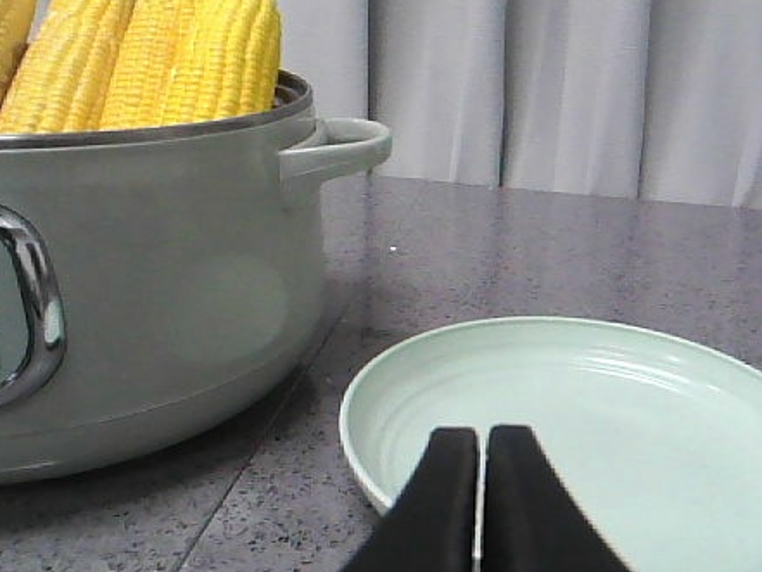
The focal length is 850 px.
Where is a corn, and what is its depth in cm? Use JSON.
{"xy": [61, 82], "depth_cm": 40.4}
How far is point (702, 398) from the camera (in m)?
0.393
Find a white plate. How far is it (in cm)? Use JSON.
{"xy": [711, 476], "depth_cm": 34.4}
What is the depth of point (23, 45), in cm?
42.3
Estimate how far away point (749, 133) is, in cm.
76.6
